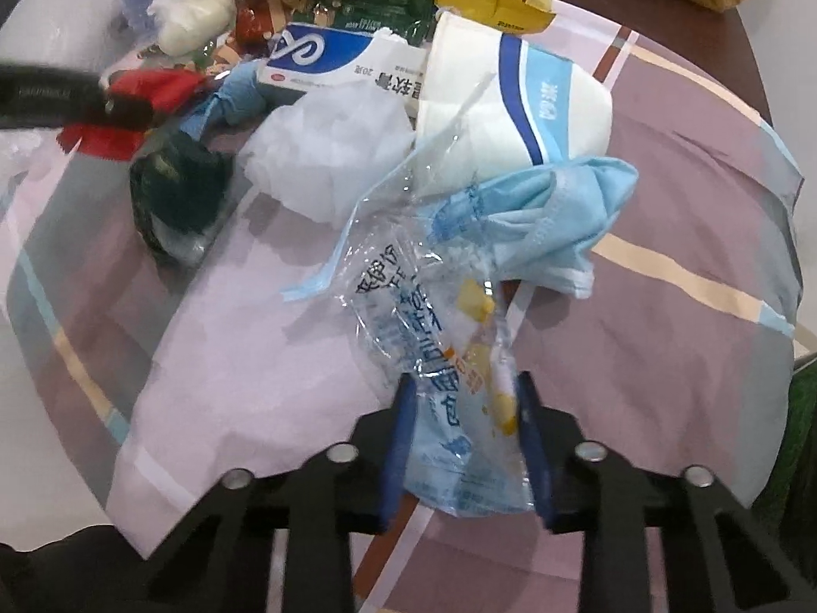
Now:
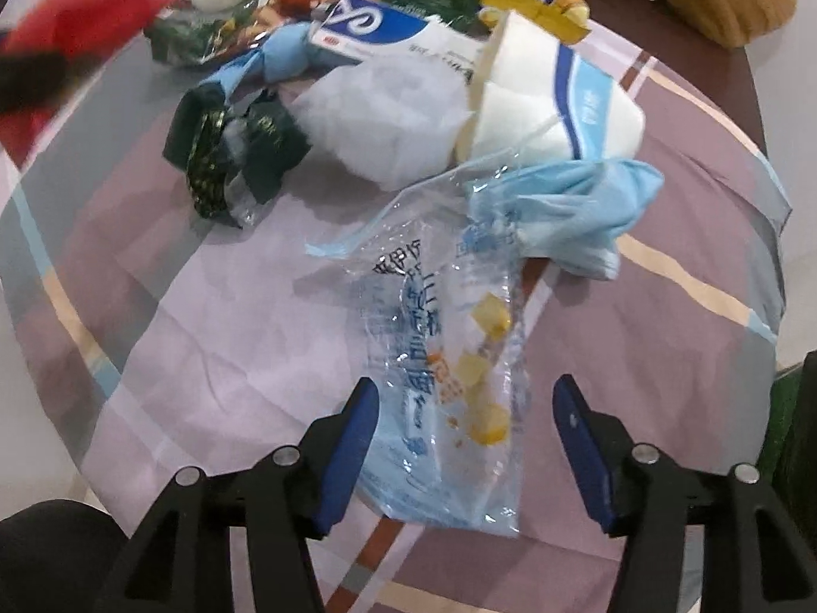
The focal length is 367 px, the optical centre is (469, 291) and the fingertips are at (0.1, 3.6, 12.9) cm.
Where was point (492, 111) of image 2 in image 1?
[429, 130]
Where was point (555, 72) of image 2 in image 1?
[502, 71]
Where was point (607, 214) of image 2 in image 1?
[566, 230]
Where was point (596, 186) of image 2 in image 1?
[551, 199]
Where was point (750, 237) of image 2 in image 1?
[758, 219]
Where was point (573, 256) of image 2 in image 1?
[540, 277]
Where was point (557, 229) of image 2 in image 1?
[516, 250]
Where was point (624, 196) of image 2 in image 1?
[586, 205]
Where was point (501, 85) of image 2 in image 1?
[436, 100]
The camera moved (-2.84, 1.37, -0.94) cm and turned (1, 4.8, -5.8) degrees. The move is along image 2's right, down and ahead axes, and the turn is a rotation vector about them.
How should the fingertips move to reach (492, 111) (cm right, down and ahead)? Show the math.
Match in image 1: (429, 130)
Lens distortion: significant, but it mostly cancels in the depth
Corrected for the turn = (429, 130) rotated by (-1, -4.8, 5.8) degrees = (414, 131)
Disparity in x = 414 − 492 = -78 px
Pixels from centre = 414 − 469 = -55 px
Depth = (focal length × move right − pixels from centre × move ahead) / disparity = (367 × (-2.84) − (-55) × (-0.94)) / (-78) = (-1042.28 − 51.7) / (-78) = -1093.98 / (-78) = 14.0 cm
Right of the camera ≈ 0.9 cm
Down from the camera ≈ -7.5 cm
Offset = (right, down, depth) − fingertips = (0.9, -7.5, 14.0) − (0.1, 3.6, 12.9) = (0.8, -11.1, 1.1) cm
Between the fingers? no
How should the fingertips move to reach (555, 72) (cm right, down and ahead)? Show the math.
Match in image 1: (502, 71)
Lens distortion: too large to triangulate
Depth ≈ 15.3 cm
Right of the camera ≈ 4.2 cm
Down from the camera ≈ -10.7 cm
Offset = (right, down, depth) − fingertips = (4.2, -10.7, 15.3) − (0.1, 3.6, 12.9) = (4.1, -14.3, 2.4) cm
Between the fingers? no
